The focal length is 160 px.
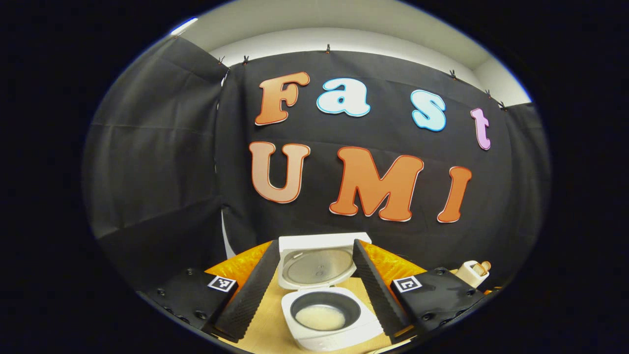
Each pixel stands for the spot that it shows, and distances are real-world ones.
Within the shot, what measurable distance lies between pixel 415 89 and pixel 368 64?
10.29 inches

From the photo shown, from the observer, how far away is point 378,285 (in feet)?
0.238

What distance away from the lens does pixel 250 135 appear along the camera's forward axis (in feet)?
2.361

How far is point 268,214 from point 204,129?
0.620 m

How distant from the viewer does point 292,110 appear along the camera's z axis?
0.634 m

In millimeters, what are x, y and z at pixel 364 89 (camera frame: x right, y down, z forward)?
(214, -438, 549)

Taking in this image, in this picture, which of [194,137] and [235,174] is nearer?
[194,137]

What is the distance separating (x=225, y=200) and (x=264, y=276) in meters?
0.855

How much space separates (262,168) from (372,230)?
0.592 meters

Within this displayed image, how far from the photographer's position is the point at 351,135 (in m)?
0.581

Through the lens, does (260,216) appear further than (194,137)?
Yes

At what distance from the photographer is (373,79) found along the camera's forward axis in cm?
53.4

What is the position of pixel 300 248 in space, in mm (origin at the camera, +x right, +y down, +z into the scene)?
(-30, 159, 287)

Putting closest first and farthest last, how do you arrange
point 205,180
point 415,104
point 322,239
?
1. point 322,239
2. point 415,104
3. point 205,180

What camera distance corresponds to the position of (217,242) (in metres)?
0.734

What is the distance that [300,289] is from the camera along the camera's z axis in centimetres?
35.6

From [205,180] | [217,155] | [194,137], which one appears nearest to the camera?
[194,137]

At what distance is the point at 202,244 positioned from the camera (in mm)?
611

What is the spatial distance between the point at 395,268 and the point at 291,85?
81.3cm

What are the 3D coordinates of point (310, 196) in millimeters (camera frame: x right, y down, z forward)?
(-19, 82, 652)

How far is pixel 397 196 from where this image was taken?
0.553 meters

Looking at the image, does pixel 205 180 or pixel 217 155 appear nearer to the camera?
pixel 205 180

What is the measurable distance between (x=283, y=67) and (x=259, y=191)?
0.772 meters
